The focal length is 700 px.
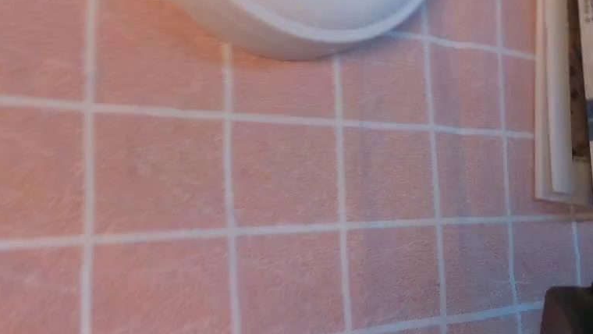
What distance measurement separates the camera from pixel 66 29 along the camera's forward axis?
0.722 ft

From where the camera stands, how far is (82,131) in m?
0.22

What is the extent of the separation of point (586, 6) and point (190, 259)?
21.8 centimetres

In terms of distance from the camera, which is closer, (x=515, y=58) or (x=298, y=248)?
(x=298, y=248)

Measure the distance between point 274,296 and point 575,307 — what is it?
0.498ft

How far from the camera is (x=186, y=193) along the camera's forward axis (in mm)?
233

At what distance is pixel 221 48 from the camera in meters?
0.25

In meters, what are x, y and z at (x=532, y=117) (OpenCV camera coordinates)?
(0.112, -0.023, 0.330)

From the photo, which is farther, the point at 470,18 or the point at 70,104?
the point at 470,18

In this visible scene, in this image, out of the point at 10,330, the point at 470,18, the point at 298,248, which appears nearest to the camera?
the point at 10,330

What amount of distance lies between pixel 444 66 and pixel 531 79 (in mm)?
56

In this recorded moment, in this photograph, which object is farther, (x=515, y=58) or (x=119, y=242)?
(x=515, y=58)

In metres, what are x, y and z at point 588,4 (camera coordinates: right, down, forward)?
(0.134, -0.075, 0.319)

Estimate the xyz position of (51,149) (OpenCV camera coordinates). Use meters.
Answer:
(-0.072, -0.005, 0.213)

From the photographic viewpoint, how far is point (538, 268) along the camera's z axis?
0.32 metres

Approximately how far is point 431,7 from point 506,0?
0.160 feet

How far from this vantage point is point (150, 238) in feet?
0.73

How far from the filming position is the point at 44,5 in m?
0.22

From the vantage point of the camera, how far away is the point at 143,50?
23.3 cm

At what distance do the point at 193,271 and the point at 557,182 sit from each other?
0.18m

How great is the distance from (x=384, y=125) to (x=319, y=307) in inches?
3.06

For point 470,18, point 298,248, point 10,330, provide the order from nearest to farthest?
1. point 10,330
2. point 298,248
3. point 470,18

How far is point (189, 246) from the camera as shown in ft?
0.76
